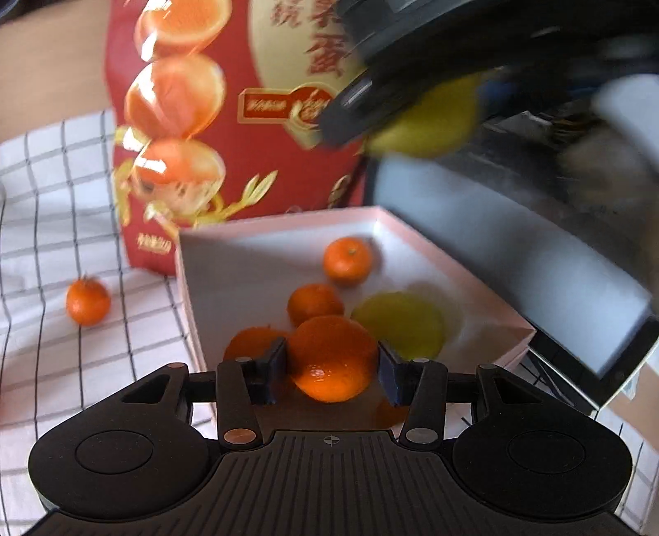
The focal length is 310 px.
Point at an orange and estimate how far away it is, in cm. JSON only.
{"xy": [333, 354], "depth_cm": 12.5}
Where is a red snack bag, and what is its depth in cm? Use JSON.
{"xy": [220, 90], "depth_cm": 19.6}
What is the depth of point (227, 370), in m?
0.090
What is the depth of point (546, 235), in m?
0.198
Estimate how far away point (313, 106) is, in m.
0.230
